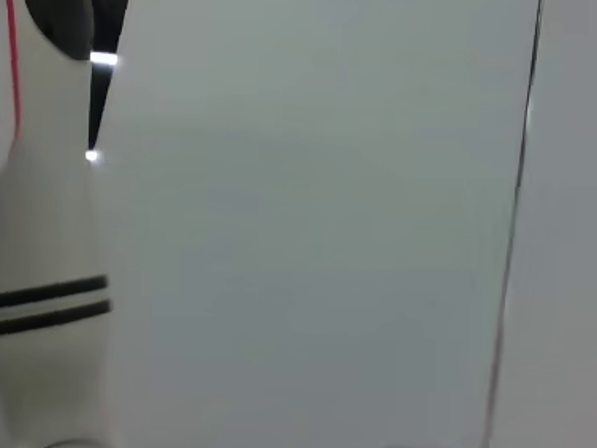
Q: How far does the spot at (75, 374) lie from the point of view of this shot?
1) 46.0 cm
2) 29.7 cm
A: 1
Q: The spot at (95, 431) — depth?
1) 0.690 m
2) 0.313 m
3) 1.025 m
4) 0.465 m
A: 4
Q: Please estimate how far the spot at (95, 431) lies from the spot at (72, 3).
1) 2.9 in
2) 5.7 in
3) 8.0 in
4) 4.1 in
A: 3
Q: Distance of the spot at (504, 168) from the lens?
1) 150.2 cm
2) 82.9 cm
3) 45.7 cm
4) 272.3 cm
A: 2
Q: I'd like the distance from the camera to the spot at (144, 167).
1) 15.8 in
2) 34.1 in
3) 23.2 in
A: 2
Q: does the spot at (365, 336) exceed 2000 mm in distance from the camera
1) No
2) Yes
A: 1
